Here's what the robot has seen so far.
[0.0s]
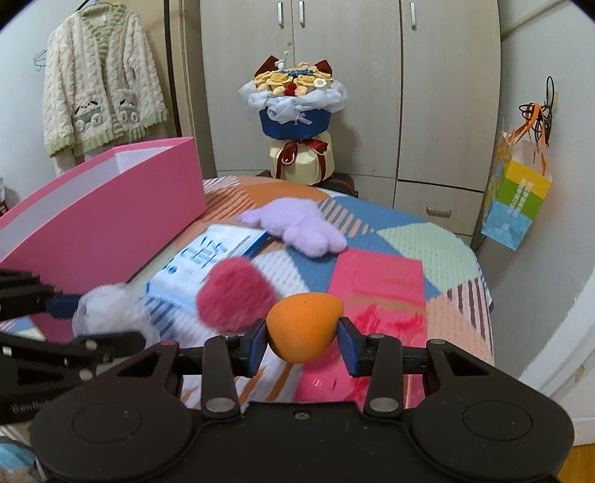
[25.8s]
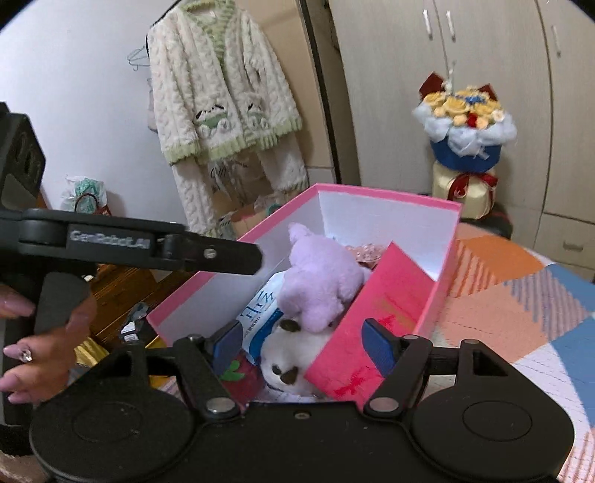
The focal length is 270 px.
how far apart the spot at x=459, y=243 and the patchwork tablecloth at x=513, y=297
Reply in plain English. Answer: 14.0cm or so.
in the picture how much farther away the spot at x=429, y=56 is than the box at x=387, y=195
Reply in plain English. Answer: Something like 27.8cm.
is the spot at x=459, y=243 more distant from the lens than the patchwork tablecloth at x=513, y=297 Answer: Yes
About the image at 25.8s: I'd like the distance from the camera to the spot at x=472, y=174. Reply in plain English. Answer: Roughly 59.7cm.
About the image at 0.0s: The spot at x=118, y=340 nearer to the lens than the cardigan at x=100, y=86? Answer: Yes
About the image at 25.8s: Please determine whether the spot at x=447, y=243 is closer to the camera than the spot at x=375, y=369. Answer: No
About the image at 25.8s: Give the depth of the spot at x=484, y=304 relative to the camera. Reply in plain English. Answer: 29.0cm.
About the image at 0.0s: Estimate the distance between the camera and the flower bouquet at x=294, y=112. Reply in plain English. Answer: 60.5cm, roughly.
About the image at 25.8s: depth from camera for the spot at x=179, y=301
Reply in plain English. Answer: 24.7cm from the camera.
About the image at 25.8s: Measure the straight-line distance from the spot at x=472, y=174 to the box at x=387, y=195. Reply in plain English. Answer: Close to 46.2cm.
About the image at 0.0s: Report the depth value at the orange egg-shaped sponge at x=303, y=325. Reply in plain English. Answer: Approximately 13.2cm.
